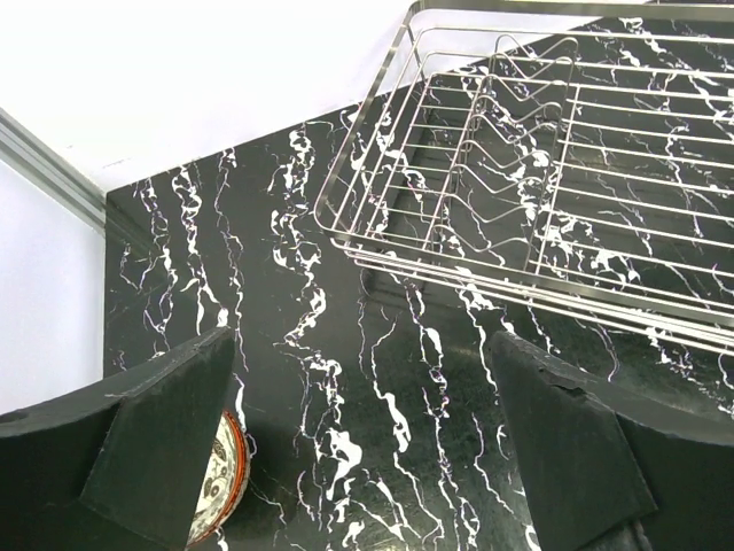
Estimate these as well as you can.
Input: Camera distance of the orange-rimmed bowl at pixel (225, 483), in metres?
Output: 0.345 m or so.
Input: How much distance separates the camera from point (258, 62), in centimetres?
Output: I'd say 50.6 cm.
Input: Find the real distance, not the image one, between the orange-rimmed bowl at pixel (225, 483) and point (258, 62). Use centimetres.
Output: Approximately 43.7 cm.
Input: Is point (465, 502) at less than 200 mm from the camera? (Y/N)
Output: N
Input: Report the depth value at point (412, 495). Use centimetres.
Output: Estimated at 36.9 cm.
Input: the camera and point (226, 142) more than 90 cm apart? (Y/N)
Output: N
